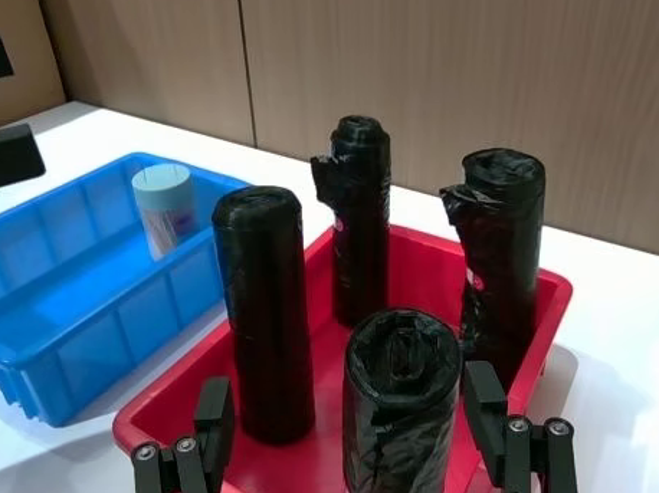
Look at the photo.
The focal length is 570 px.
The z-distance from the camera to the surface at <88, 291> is 49.5 centimeters.
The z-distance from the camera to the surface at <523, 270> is 33.0 centimeters.
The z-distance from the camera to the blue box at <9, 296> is 48.4 centimeters.
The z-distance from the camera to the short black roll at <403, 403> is 18.1 centimeters.
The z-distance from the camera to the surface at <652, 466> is 34.4 centimeters.
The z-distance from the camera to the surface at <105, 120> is 83.7 centimeters.
